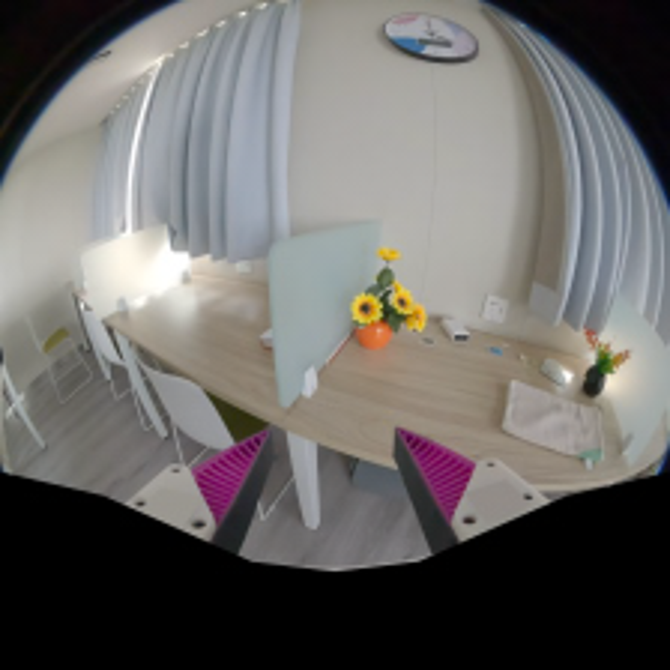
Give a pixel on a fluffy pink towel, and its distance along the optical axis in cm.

not visible

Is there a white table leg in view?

yes

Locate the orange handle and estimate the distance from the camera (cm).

no orange handle visible

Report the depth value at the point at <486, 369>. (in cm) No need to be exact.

65

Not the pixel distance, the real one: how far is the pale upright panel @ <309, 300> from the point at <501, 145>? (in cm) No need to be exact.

80

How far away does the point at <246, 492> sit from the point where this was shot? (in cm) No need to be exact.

9

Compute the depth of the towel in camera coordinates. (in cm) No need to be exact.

48

